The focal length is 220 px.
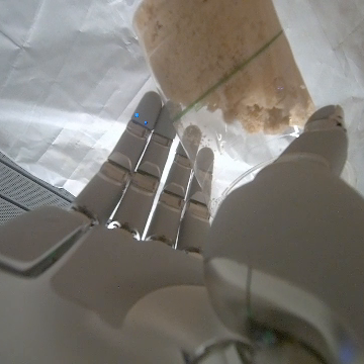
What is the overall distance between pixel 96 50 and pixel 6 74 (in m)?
0.235

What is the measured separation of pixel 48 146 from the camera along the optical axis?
64.2cm

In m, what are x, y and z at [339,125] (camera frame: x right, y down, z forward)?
(0.066, -0.022, 0.098)

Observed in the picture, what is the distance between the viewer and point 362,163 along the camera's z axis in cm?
66.7

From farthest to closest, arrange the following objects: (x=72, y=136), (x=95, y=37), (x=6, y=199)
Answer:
(x=6, y=199)
(x=72, y=136)
(x=95, y=37)

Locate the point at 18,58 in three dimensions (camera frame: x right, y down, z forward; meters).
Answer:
(-0.375, -0.262, 0.509)

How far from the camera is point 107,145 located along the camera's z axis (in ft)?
2.112

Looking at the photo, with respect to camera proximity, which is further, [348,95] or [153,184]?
[348,95]

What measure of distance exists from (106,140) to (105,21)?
0.256 m

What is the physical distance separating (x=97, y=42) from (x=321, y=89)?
0.503 meters

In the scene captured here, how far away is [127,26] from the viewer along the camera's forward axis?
0.470m

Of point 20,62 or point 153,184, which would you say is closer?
point 153,184

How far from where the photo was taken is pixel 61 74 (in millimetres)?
517

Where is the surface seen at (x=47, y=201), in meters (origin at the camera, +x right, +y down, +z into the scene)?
(-0.823, 0.112, 1.330)

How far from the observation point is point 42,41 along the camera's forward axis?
491 mm

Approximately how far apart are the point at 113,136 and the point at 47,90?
0.181 meters

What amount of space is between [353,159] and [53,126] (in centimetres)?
83.6

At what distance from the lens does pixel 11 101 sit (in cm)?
55.5

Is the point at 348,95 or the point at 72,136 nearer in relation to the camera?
the point at 348,95

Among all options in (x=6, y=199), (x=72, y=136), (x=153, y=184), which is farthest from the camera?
(x=6, y=199)

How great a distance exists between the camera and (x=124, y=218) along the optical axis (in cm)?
10.8

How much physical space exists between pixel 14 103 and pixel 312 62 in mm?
704

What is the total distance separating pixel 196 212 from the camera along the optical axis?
127mm
